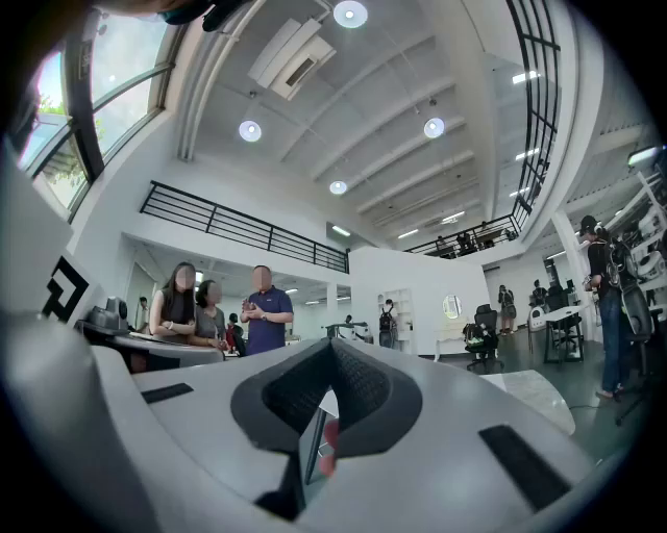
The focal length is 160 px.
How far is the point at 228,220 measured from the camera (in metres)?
3.10

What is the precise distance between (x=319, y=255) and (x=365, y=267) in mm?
1484

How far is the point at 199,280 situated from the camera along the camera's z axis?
12.105 feet

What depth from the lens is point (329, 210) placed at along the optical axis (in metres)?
5.63

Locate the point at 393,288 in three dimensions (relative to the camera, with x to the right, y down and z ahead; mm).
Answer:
(1594, 670, 4124)

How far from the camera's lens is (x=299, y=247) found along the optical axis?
14.402 feet

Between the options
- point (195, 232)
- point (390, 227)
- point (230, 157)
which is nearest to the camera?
point (195, 232)

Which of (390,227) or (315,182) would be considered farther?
(390,227)

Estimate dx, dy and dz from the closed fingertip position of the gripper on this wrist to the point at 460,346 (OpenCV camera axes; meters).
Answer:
(2.798, 1.775, 2.634)

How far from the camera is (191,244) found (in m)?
2.32

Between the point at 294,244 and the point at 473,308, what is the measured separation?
15.519 ft

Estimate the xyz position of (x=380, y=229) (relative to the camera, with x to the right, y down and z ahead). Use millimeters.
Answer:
(2375, -1798, 7864)

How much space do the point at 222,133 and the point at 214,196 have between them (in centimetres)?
216.4

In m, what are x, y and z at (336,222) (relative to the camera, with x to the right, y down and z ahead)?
(0.047, -1.563, 5.735)

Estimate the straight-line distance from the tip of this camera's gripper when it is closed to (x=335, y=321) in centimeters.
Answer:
447.7

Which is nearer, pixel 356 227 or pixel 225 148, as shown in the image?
pixel 225 148

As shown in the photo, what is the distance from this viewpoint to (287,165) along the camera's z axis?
453.1 cm

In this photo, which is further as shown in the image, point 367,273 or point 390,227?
point 390,227

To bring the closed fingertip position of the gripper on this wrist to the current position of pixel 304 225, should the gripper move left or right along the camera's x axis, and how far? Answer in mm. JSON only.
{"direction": "left", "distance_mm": 917}

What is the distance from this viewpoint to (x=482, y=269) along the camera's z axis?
9.169 ft

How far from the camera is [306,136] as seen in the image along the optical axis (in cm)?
368.1

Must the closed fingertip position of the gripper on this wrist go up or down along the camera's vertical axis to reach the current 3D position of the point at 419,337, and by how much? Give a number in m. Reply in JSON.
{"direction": "down", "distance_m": 1.728}

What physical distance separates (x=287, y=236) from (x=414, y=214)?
19.214 feet

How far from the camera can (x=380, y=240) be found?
7669 mm

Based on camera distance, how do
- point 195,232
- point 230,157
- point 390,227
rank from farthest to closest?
point 390,227 > point 230,157 > point 195,232

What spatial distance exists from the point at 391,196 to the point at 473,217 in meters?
4.32

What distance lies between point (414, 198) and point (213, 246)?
693.0cm
